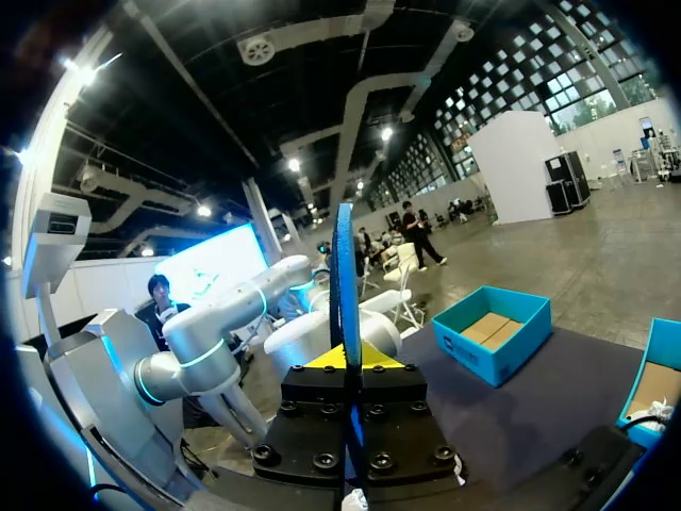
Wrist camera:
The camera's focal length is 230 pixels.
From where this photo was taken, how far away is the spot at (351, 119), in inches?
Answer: Approx. 209.0 inches
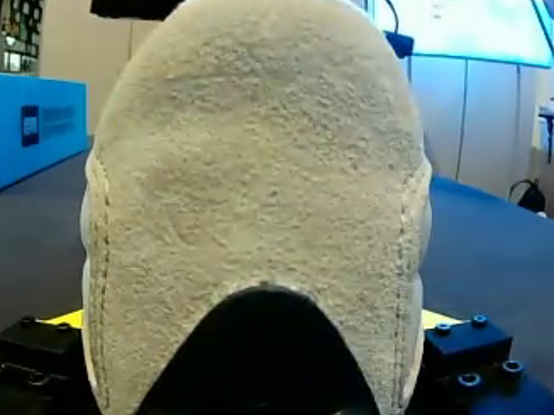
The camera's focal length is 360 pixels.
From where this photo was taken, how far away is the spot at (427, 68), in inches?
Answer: Approx. 84.5 inches
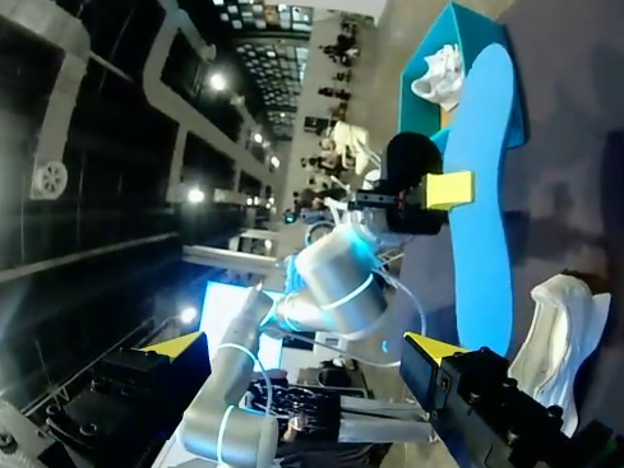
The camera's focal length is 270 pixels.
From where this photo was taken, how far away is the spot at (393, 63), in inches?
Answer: Approx. 141.8 inches
